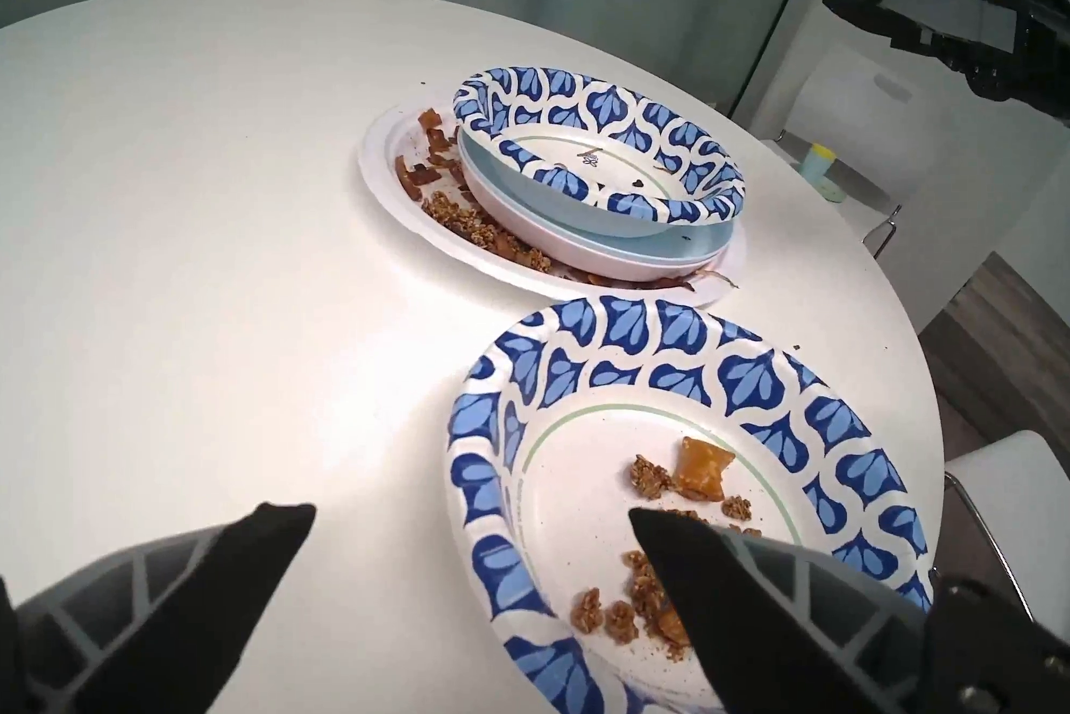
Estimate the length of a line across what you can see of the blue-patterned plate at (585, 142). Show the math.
Physical span ~ 16.9 cm
Opposite edges: (453, 108), (743, 205)
Apparent span = sqrt((743 - 453)**2 + (205 - 108)**2) = 306 px
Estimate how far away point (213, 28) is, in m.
0.459
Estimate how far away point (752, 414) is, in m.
0.227
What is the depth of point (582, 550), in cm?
18.5
